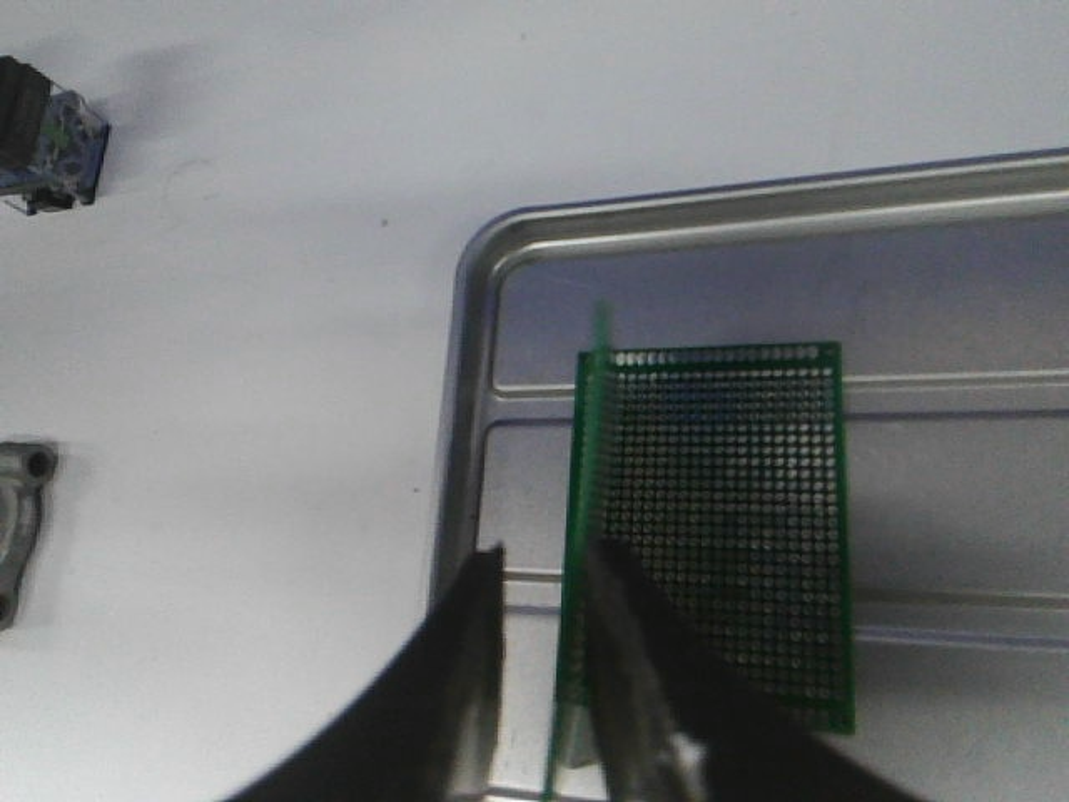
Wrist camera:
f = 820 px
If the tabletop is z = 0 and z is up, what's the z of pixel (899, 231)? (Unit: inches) 0.0
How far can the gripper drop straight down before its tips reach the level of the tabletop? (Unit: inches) 2.5
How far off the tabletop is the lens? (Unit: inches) 7.1
